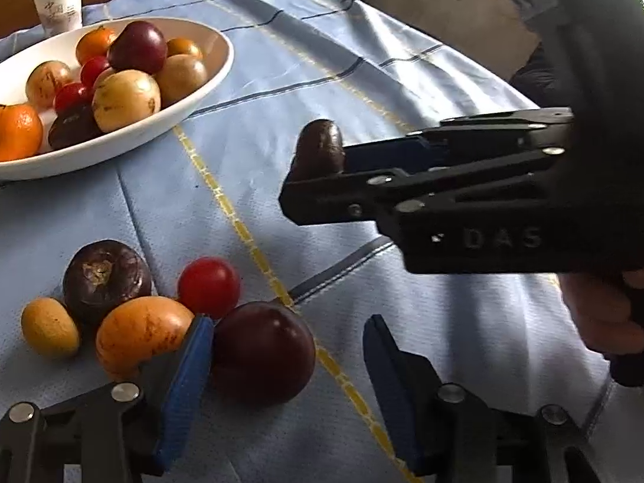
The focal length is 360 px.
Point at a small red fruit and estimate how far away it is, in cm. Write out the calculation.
Location: (209, 283)
Opposite edges: (179, 278), (239, 293)
Size in pixels = sqrt((239 - 179)^2 + (293 - 278)^2) = 62 px
True size: about 2.6 cm
Depth = focal length * true size / size in pixels = 360 * 2.6 / 62 = 15.1 cm
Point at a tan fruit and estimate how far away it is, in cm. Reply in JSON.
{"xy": [48, 326], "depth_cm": 12.0}
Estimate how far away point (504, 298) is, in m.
0.17
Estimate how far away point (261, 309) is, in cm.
12.3
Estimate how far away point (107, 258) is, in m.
0.15
